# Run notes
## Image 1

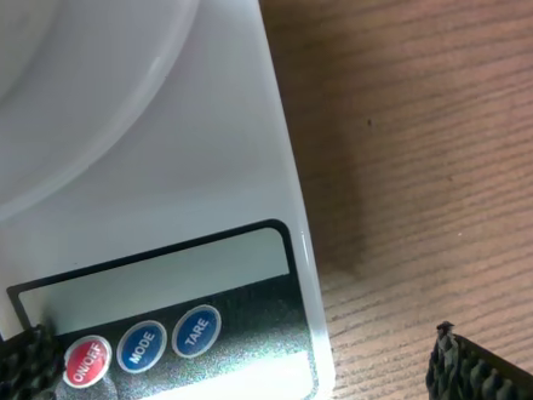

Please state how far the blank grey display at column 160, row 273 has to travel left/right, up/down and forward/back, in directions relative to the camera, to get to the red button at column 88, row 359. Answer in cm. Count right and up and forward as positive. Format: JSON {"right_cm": -1.9, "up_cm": -2.2, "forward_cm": 0.2}
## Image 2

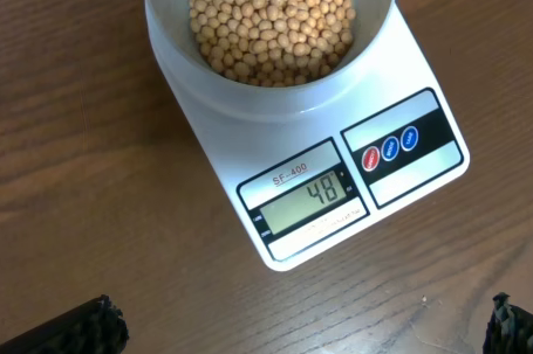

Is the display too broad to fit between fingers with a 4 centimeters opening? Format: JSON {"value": false}
